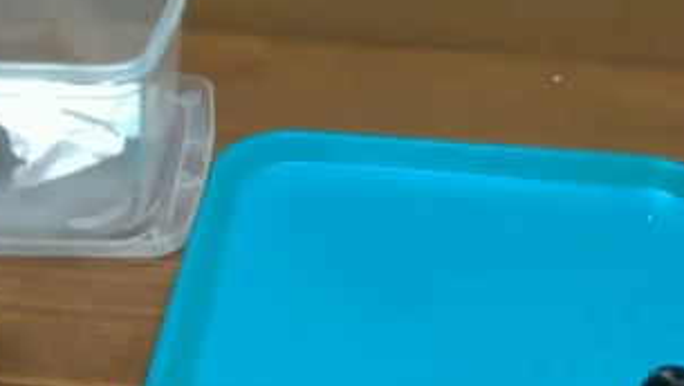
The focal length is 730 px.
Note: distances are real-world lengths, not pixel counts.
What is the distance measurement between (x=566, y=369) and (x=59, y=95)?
10.54 inches

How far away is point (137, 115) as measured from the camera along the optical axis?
35.8cm

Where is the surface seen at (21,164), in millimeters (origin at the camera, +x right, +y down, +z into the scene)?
(-171, -15, 377)

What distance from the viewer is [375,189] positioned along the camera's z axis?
42.7 cm

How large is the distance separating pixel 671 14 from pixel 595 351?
0.369 meters

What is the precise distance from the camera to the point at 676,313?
363mm

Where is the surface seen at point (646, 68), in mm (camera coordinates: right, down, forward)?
(247, -102, 602)

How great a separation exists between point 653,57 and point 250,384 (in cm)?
47.4

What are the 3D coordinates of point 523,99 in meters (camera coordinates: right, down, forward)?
(0.132, -0.069, 0.540)

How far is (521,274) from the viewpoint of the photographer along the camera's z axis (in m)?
0.377

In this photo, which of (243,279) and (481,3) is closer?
(243,279)

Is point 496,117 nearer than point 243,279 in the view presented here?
No

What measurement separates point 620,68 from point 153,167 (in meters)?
0.392

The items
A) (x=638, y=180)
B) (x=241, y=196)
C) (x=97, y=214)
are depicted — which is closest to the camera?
(x=97, y=214)

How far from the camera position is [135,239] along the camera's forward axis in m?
0.369

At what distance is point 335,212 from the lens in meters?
0.407

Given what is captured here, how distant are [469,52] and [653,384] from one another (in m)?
0.528

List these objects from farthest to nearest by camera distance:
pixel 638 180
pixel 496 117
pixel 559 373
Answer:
pixel 496 117
pixel 638 180
pixel 559 373

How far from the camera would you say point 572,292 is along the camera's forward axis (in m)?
0.369

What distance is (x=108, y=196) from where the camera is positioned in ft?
1.296

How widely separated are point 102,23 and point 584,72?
1.216ft

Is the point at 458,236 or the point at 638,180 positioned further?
the point at 638,180

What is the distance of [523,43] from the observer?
24.03 inches
